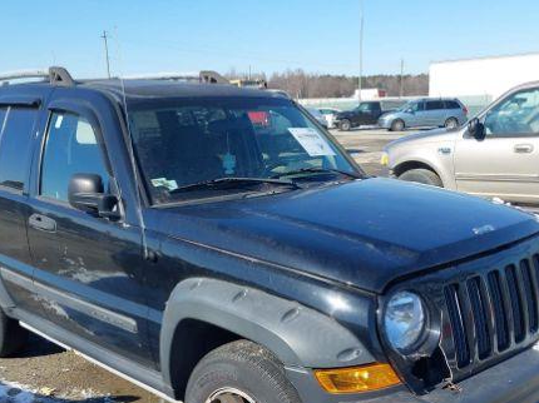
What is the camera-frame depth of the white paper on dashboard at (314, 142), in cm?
421.1
